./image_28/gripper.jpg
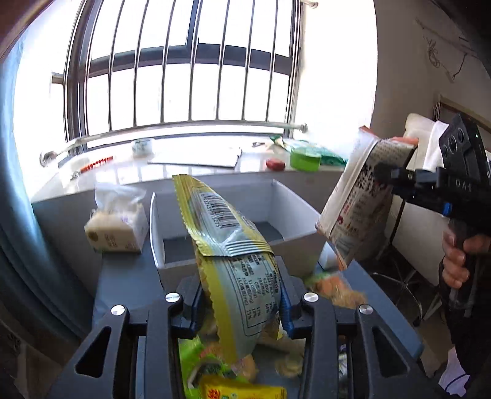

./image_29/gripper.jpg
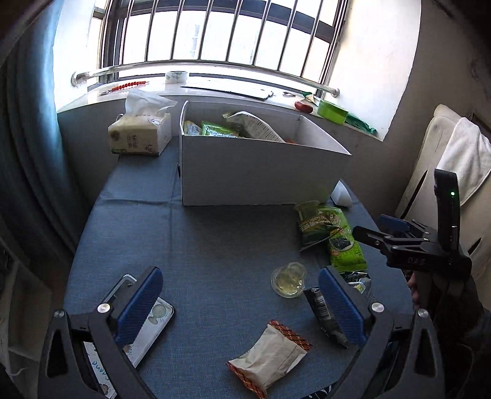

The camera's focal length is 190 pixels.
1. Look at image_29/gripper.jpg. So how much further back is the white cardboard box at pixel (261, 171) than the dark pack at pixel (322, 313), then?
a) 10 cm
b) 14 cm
a)
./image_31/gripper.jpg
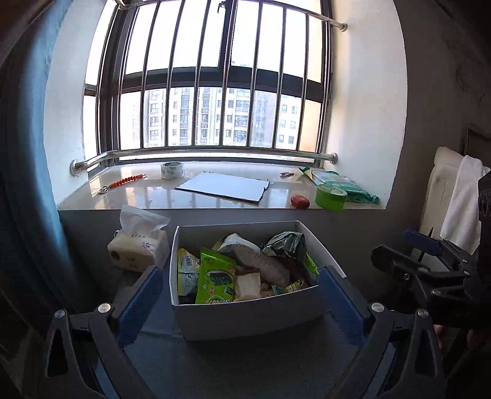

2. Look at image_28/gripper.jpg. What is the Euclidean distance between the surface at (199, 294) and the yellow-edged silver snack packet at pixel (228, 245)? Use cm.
3 cm
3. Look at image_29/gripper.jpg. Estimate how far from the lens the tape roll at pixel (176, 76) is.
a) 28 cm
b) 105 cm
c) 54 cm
c)
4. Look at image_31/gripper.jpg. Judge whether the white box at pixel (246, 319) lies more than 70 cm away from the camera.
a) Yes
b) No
b)
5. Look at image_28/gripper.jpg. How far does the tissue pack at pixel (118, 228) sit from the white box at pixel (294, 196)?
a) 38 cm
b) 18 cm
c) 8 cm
a)
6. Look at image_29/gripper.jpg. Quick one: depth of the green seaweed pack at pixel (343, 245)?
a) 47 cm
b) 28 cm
b)
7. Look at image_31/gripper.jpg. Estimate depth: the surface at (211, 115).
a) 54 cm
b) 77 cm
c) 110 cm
b)
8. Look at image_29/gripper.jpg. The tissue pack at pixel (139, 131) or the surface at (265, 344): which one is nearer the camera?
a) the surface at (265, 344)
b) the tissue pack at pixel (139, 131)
a)
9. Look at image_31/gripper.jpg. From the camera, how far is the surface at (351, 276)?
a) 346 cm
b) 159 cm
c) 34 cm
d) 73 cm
d)
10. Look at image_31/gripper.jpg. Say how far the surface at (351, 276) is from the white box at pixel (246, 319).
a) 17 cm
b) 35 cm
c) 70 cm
c)
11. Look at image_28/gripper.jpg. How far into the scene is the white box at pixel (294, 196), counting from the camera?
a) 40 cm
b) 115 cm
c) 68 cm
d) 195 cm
a)
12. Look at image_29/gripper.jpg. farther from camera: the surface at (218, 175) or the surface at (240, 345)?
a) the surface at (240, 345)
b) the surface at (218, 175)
b)
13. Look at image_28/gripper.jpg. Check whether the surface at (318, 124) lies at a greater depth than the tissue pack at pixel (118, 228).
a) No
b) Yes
b)
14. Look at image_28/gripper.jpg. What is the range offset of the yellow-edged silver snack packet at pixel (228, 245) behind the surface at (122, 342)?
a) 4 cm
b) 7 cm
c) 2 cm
a)
